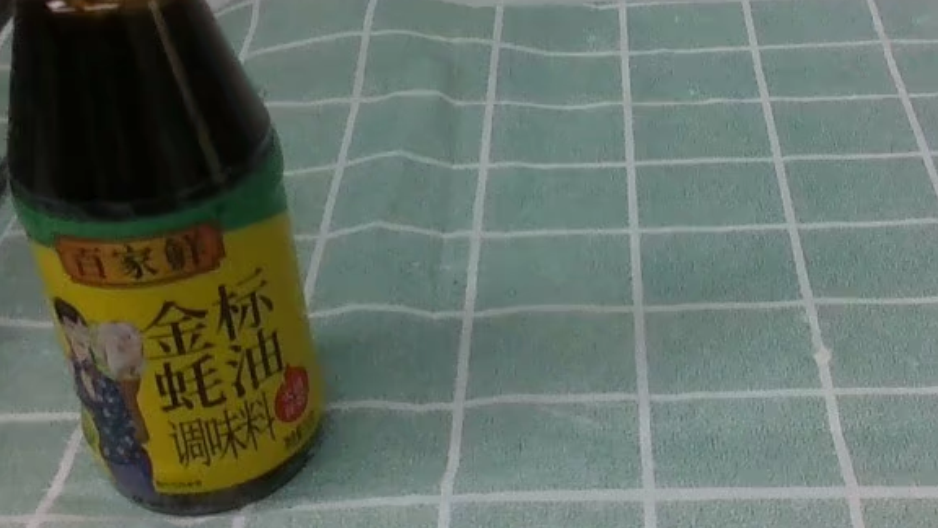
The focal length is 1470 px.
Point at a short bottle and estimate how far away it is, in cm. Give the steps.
Pixel: (155, 199)
Edges: (9, 130), (238, 61)
Apparent size = sqrt((238 - 9)^2 + (130 - 61)^2) = 239 px
Actual size: about 4.8 cm
Depth = focal length * actual size / apparent size = 1470 * 4.8 / 239 = 29.5 cm
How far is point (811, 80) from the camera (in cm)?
53.3
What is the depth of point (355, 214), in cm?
46.5
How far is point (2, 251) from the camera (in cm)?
45.5
